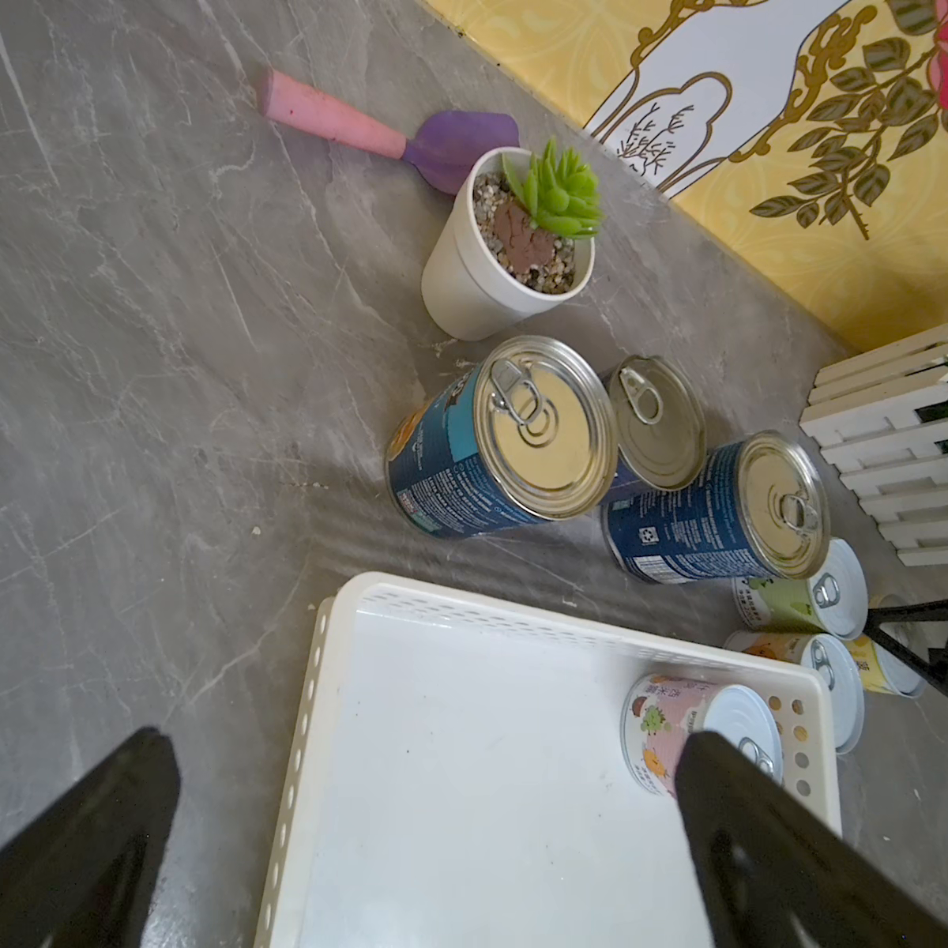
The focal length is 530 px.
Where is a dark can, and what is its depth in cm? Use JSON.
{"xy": [659, 409], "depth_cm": 29.7}
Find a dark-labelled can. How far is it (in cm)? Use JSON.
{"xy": [742, 524], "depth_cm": 30.4}
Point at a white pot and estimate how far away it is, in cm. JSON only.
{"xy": [479, 301], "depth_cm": 32.5}
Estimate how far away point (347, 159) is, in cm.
37.1
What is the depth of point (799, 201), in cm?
52.5
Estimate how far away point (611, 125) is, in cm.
51.1
